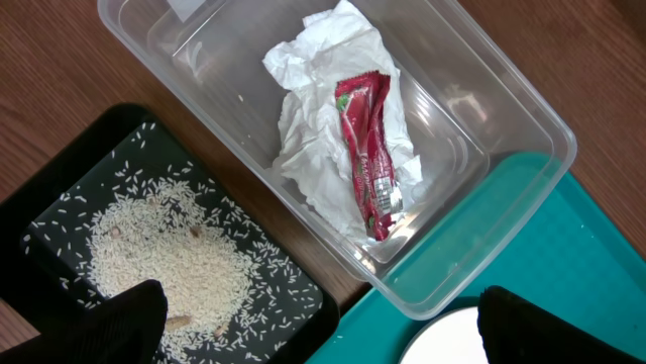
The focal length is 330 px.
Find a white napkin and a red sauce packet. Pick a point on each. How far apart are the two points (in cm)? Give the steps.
White napkin: at (337, 51), depth ≈ 28.9 cm
Red sauce packet: at (361, 91), depth ≈ 27.3 cm
Difference in the image plane ≈ 4.5 cm
Depth difference = 28.9 - 27.3 = 1.6 cm
Straight-line distance = sqrt(difference in the image plane^2 + depth difference^2) = sqrt(4.5^2 + 1.6^2) = 4.8 cm
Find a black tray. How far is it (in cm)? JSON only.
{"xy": [75, 182], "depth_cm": 29.8}
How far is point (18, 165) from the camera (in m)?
0.296
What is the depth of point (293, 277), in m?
0.322
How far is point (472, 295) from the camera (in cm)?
34.4
